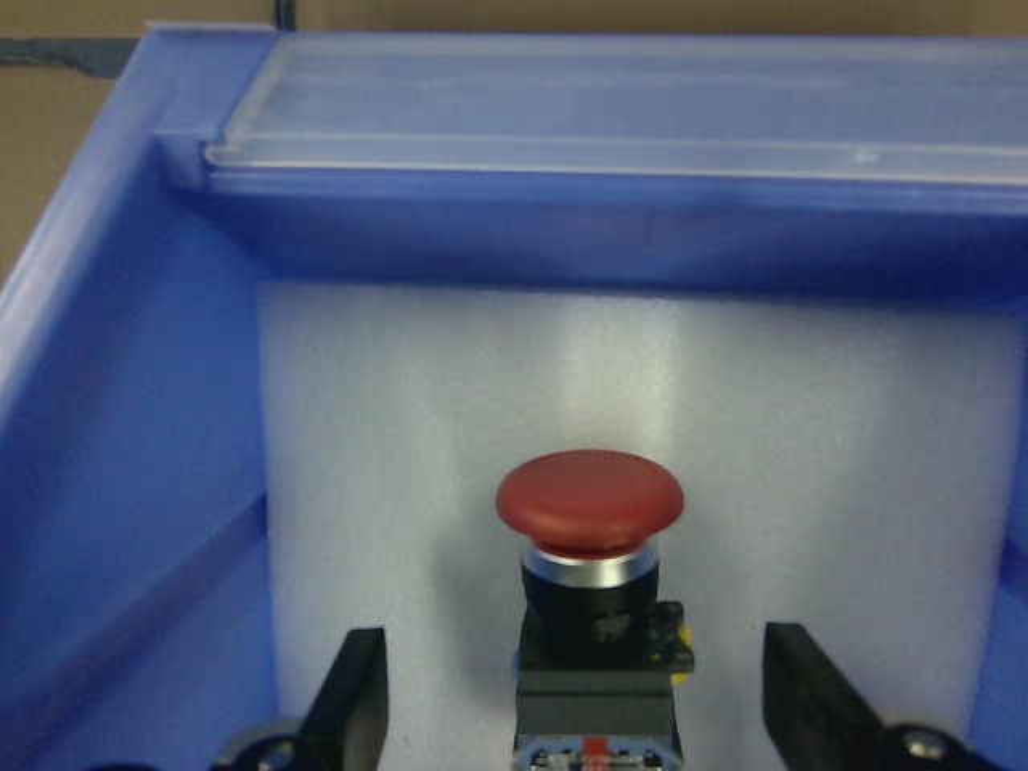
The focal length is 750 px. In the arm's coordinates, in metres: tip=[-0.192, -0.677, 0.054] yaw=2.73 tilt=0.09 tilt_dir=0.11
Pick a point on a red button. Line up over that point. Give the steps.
Red button: pixel (590, 505)
Where the gripper would land: (572, 656)
Error right in the image: about 0.005 m
Error up in the image: about 0.037 m
Image right, in the arm's axes = (cos(yaw), sin(yaw)) = (cos(2.73), sin(2.73)) = (-0.916, 0.400)
Image up, in the arm's axes = (-sin(yaw), cos(yaw)) = (-0.400, -0.916)
Move = error right * image right + error up * image up = 0.005 * (-0.916, 0.400) + 0.037 * (-0.400, -0.916) = (-0.019, -0.032) m
Goal = tip + move = (-0.192, -0.677) + (-0.019, -0.032) = (-0.211, -0.709) m
Length of the move = sqrt((-0.019)^2 + (-0.032)^2) = 0.037 m
Lined up already (within 0.02 m)? 0.037 >= 0.02, so no
